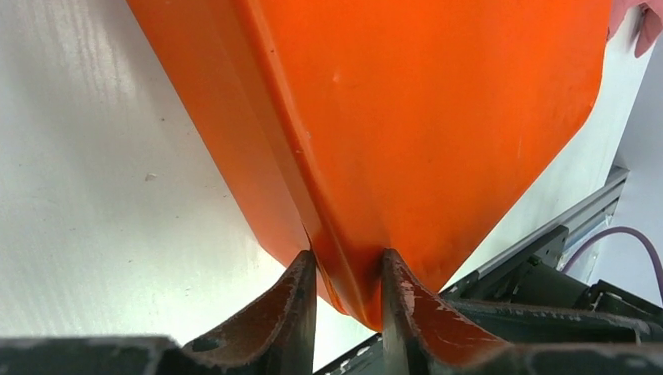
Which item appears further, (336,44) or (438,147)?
(438,147)

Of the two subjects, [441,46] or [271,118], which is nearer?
[271,118]

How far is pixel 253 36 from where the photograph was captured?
0.093 m

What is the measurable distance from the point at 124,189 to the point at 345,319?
160mm

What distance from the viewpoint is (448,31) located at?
13.1 cm

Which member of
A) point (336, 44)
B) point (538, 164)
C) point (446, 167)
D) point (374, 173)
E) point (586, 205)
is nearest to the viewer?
point (336, 44)

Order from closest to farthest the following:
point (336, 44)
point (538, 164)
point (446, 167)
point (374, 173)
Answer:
1. point (336, 44)
2. point (374, 173)
3. point (446, 167)
4. point (538, 164)

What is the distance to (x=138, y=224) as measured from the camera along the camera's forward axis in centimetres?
15.5

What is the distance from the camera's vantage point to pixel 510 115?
0.568 ft

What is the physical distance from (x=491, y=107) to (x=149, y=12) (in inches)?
4.65

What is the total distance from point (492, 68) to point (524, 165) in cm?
6.4

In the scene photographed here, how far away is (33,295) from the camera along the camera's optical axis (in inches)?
5.56

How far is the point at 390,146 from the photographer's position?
0.128 meters

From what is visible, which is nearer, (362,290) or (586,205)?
(362,290)

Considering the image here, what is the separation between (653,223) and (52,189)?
71.0cm

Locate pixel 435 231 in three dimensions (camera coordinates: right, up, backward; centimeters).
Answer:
(3.9, -1.6, -15.8)

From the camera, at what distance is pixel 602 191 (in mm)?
537

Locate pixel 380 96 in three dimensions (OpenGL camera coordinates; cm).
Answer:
(1.4, 2.5, -11.9)

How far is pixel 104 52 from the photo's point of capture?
0.130m

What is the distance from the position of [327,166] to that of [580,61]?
168 millimetres

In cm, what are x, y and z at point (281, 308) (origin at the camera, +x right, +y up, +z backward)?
(-1.1, -2.6, -9.2)

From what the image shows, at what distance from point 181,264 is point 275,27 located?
11.2 cm

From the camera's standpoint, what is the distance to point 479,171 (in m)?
0.168
